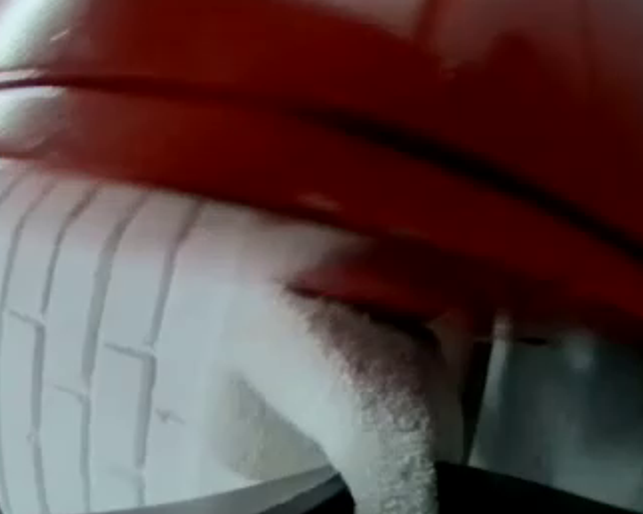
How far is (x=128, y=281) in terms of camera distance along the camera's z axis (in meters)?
0.280

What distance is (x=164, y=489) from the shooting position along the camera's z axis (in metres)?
0.243

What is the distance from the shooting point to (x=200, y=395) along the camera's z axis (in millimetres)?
254

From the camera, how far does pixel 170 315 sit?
27.3cm

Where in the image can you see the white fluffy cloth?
[380, 457]

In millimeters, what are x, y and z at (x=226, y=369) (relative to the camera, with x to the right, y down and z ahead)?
(-85, 92, 253)

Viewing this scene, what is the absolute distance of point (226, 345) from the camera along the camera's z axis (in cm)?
25.7

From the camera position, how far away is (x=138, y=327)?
0.894ft

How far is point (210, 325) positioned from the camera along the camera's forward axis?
10.44 inches

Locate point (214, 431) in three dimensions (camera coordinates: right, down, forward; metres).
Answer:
(-0.103, 0.148, 0.245)

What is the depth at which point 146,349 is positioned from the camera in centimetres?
26.8
